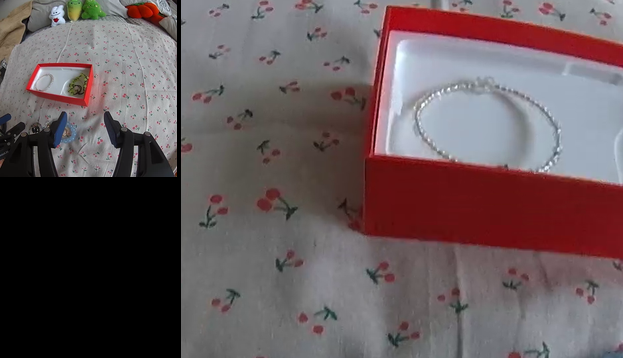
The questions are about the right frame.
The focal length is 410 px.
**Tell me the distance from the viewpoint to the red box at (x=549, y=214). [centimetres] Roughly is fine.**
approx. 19 centimetres

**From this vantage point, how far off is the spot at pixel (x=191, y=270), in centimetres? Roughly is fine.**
approx. 20 centimetres

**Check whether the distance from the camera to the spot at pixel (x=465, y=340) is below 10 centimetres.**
no

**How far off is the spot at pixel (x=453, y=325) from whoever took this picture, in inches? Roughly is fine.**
approx. 8 inches

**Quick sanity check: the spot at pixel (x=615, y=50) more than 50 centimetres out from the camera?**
no

